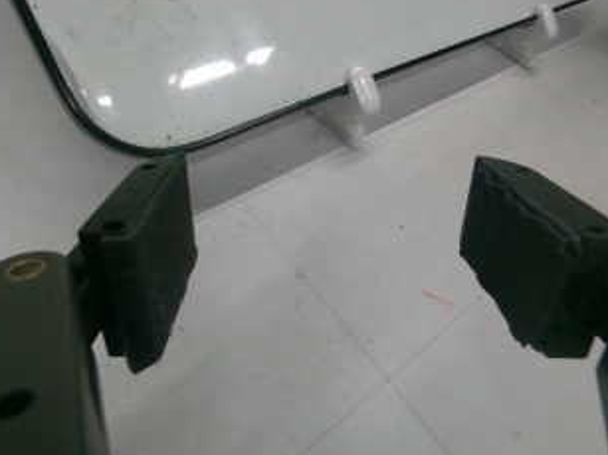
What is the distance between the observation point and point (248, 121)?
17.0 cm

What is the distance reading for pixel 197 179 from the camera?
7.43 inches

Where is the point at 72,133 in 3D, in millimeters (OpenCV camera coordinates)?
(-103, -42, 191)

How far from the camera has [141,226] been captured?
7.8cm

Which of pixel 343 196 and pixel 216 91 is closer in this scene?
pixel 216 91

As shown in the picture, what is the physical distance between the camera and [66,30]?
0.441 ft

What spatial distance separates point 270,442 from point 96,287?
8.3 centimetres

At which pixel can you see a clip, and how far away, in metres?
(363, 88), 0.194 metres

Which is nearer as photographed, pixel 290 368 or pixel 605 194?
pixel 290 368

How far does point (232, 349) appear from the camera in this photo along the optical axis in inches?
5.83

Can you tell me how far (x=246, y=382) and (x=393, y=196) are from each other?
0.110 meters

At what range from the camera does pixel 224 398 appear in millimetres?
138

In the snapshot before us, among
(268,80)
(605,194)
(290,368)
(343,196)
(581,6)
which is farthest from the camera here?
(581,6)

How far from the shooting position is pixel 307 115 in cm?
22.7

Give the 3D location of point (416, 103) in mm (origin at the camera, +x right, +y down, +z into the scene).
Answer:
(66, -73, 252)

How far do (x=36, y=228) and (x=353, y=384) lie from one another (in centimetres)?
13.0

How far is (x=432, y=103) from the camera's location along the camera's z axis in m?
0.255

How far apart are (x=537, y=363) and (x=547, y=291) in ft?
0.348
